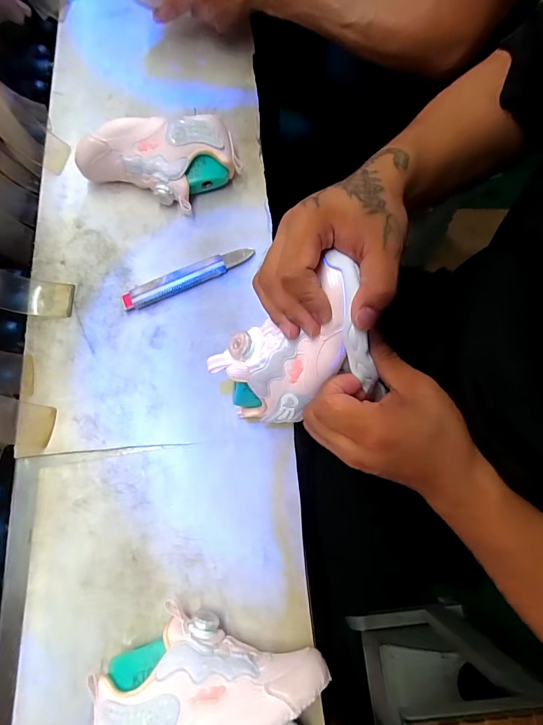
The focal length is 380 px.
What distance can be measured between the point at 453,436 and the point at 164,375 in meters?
0.295

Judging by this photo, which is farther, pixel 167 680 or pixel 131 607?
pixel 131 607

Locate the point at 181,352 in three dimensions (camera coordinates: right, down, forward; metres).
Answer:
(-0.102, -0.011, 0.434)

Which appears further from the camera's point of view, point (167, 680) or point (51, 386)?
point (51, 386)

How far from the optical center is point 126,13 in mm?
589

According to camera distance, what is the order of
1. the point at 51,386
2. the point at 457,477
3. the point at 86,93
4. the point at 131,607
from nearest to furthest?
the point at 457,477 → the point at 131,607 → the point at 51,386 → the point at 86,93

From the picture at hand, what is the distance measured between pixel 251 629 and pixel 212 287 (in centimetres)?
35.7

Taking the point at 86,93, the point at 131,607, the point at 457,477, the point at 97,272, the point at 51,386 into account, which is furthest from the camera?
the point at 86,93

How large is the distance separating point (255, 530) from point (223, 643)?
0.311 ft

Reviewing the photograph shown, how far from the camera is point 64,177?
0.498 metres

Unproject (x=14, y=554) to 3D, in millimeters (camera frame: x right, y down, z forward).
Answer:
(-255, 190, 379)

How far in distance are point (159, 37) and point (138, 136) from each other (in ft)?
0.784

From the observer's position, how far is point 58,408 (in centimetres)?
41.2

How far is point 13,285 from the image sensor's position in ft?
1.593

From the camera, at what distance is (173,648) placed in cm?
31.4

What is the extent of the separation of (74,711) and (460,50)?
0.794 m

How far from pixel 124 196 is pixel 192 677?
51.3cm

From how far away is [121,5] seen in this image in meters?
0.591

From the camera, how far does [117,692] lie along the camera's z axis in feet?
0.995

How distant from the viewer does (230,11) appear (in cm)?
48.6

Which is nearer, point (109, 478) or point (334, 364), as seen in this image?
point (334, 364)

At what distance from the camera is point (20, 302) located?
19.42 inches

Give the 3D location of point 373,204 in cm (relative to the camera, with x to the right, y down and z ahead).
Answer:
(7.2, -11.1, 26.9)
